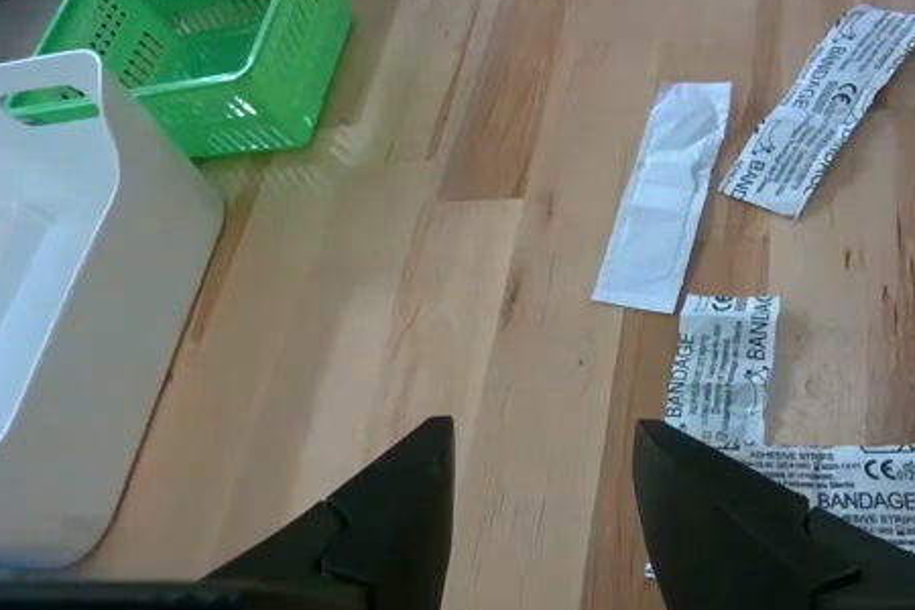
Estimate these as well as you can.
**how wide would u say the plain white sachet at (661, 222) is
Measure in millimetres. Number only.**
27

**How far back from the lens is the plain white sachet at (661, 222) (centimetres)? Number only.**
22.8

